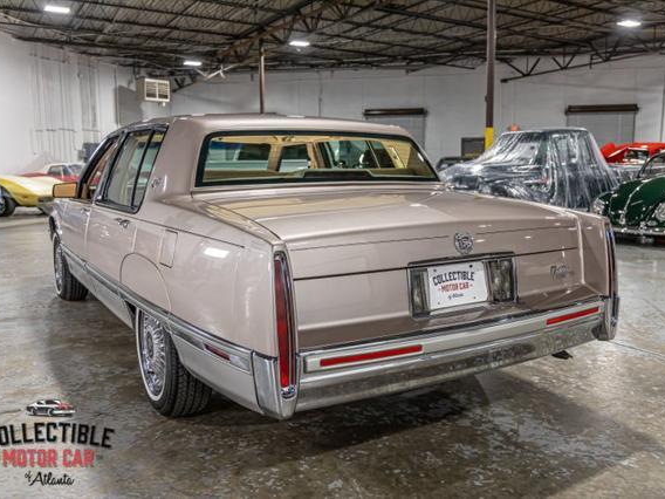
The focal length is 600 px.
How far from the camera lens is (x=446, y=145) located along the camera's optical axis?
2537 centimetres

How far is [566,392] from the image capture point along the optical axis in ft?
10.6

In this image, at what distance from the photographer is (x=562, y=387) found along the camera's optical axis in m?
3.32

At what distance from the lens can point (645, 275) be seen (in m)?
6.43

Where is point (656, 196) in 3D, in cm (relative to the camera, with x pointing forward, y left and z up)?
(825, -449, 74)

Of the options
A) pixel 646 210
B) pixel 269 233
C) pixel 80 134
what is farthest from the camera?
pixel 80 134

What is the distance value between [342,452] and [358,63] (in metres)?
23.8

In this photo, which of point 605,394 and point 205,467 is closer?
point 205,467

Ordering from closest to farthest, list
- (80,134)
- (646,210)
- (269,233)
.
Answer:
(269,233)
(646,210)
(80,134)

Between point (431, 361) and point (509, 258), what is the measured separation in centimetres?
58

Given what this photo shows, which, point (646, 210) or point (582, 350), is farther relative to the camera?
point (646, 210)

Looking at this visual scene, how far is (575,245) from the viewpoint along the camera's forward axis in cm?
265

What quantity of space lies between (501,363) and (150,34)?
19.6 meters

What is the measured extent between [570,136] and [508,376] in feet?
22.9

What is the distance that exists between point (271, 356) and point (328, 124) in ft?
6.10

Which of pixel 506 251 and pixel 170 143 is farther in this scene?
pixel 170 143

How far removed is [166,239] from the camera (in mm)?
2634

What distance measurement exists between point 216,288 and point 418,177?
180 cm

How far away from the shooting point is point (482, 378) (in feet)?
11.3

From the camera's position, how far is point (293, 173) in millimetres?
3227

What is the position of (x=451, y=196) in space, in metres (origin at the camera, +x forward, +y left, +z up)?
(3.10, -0.62, 0.28)

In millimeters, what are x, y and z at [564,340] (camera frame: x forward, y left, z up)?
(2596, -1011, -395)

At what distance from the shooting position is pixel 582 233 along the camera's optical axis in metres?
2.68
